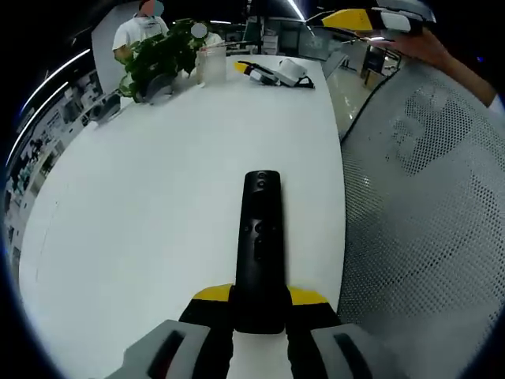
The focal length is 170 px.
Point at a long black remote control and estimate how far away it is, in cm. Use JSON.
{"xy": [260, 295], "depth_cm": 10.0}
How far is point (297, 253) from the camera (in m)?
0.139
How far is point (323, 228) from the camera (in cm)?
15.1
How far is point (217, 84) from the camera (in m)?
0.404
